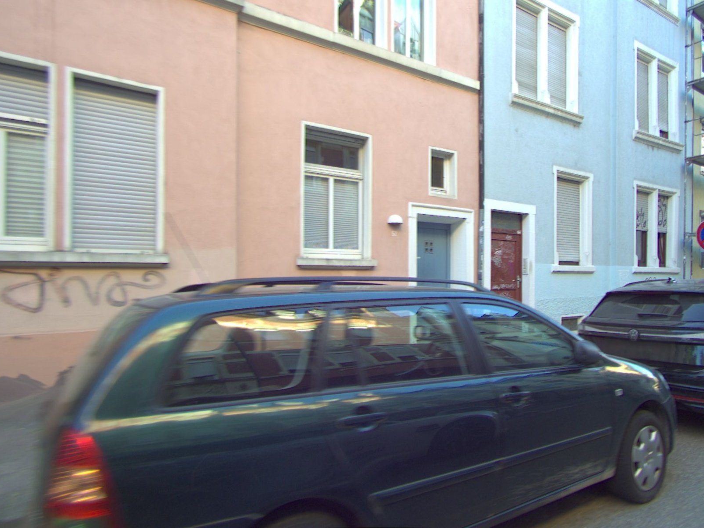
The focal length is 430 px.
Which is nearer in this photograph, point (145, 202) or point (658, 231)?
point (145, 202)

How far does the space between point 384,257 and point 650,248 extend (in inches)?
333

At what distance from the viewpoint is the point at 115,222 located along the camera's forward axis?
530cm

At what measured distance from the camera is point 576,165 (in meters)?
9.76

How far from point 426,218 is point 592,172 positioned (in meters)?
5.02

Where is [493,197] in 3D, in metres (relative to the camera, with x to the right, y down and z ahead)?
(2.78, -1.25, 8.36)

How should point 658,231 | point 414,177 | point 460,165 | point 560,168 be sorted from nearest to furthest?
point 414,177, point 460,165, point 560,168, point 658,231

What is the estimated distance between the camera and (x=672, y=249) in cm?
1168

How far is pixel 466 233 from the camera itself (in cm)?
807

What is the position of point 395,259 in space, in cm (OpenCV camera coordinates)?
(74, -7, 721)

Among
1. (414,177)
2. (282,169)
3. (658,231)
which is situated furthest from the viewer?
(658,231)

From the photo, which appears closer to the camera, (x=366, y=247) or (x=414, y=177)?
(x=366, y=247)

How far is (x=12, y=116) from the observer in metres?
4.86

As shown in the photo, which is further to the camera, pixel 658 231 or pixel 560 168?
pixel 658 231

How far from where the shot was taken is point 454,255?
26.9ft

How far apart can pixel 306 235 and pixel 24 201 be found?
3.40 metres

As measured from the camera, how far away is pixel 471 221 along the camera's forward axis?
8.11 m

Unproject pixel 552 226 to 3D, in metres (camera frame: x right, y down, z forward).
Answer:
(4.45, -0.81, 9.34)

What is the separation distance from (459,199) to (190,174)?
15.2 ft

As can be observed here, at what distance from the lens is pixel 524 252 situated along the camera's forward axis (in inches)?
349

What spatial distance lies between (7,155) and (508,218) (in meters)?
8.19

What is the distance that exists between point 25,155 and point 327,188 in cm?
368

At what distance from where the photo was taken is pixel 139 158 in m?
5.46
